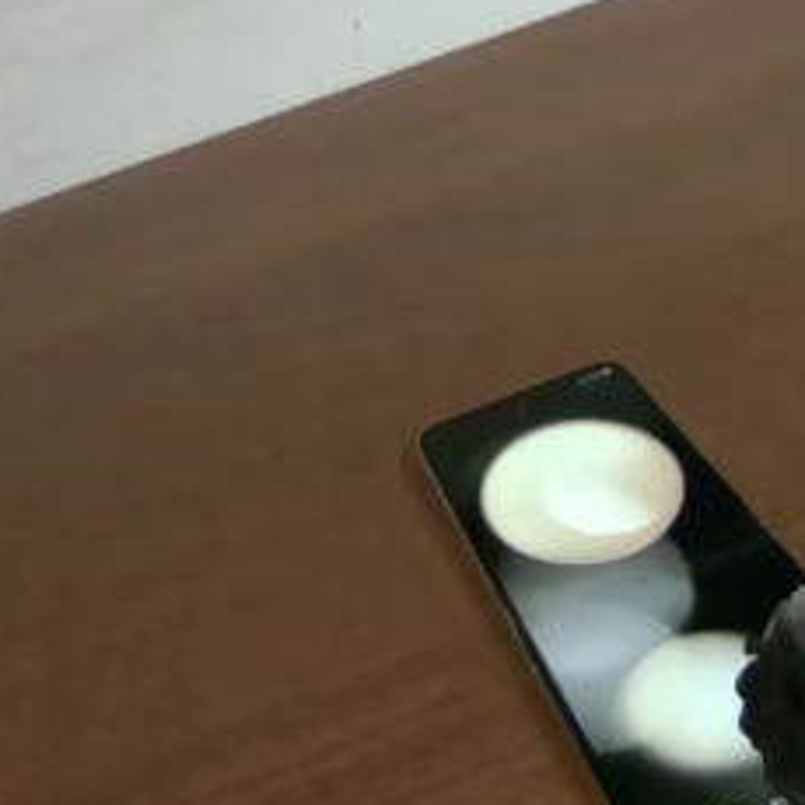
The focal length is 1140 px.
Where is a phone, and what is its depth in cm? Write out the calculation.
Position in the image: (642, 572)
Edges: (548, 685), (788, 554)
Size in the image = √((788 − 548)² + (685 − 554)²) = 273 px
True size ≈ 7.1 cm
Distance from the camera = focal length × true size / size in the image = 1140 × 7.1 / 273 = 29.6 cm
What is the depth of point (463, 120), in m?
0.56
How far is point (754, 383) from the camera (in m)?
0.35
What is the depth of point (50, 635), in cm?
34.5
